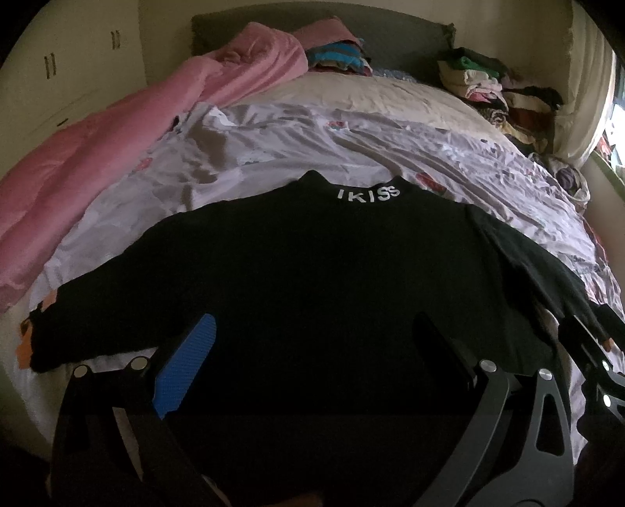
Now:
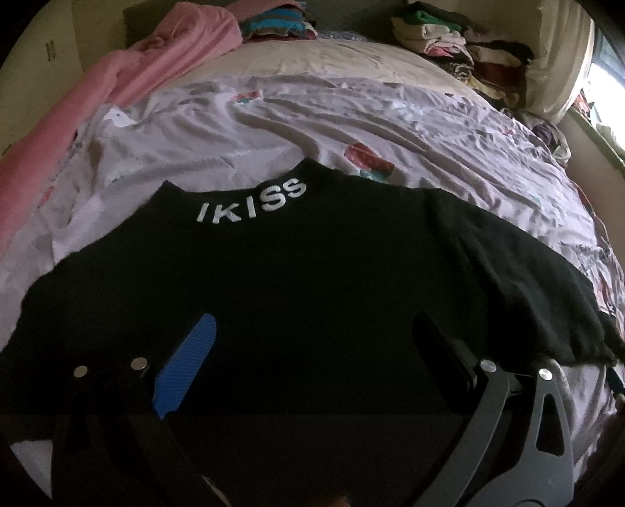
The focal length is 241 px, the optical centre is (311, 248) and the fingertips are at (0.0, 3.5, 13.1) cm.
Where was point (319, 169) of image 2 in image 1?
[406, 182]
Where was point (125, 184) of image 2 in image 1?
[263, 166]
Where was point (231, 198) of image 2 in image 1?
[357, 189]
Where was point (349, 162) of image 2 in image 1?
[420, 183]
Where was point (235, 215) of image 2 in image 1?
[362, 199]
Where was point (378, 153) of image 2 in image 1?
[435, 180]
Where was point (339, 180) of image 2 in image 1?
[417, 191]
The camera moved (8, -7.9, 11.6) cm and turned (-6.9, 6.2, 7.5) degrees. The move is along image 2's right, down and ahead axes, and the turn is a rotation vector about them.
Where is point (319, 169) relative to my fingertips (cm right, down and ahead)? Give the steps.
Match in image 1: (406, 182)
Lens distortion: too large to triangulate
Estimated depth ≈ 20.7 cm
Right of the camera ≈ 0.7 cm
Down from the camera ≈ -7.1 cm
Offset = (right, down, depth) - fingertips = (0.7, -7.1, 20.7) - (0.0, 3.5, 13.1) = (0.7, -10.6, 7.6) cm
Would closing now pinch that exact spot? no
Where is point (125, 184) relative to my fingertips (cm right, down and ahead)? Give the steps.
Match in image 1: (263, 166)
Lens distortion: too large to triangulate
Estimated depth ≈ 19.9 cm
Right of the camera ≈ -20.5 cm
Down from the camera ≈ -7.1 cm
Offset = (right, down, depth) - fingertips = (-20.5, -7.1, 19.9) - (0.0, 3.5, 13.1) = (-20.5, -10.6, 6.8) cm
Would closing now pinch that exact spot? no
